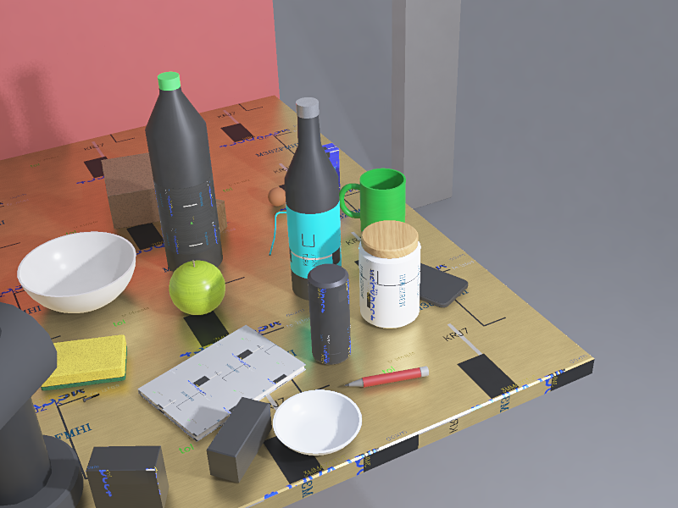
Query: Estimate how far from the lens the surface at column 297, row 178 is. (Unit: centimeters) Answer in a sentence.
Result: The surface at column 297, row 178 sits about 120.0 cm away.
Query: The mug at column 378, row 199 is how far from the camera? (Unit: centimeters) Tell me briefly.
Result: Close to 139.1 cm.
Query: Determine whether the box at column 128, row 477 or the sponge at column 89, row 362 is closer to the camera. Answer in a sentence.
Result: The box is the nearer one.
